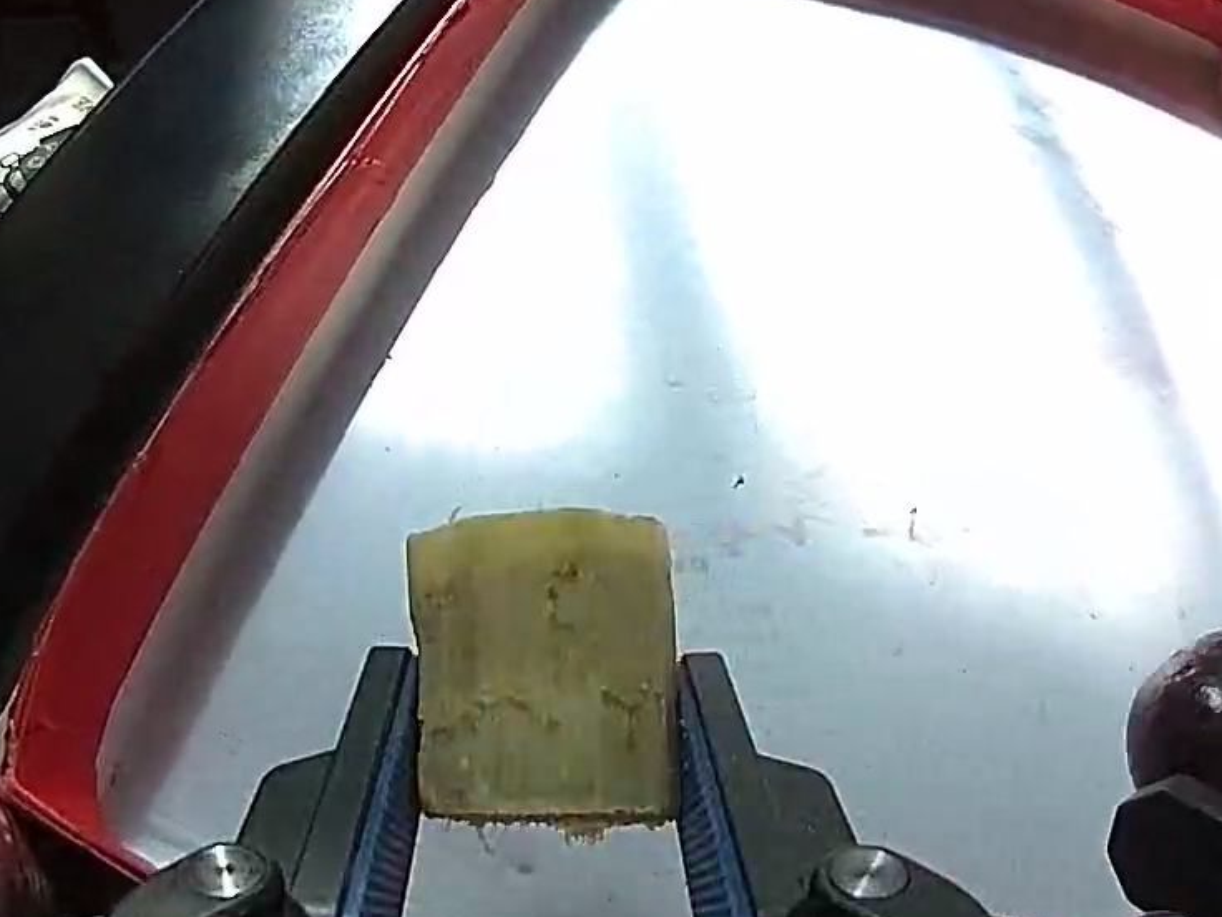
Would the pale yellow sugarcane chunk make it through a 1 cm-wide passage? Answer yes or no.
Answer:
no
Depth of the pale yellow sugarcane chunk from the viewer? No need to be exact.
Answer:
approximately 11 cm
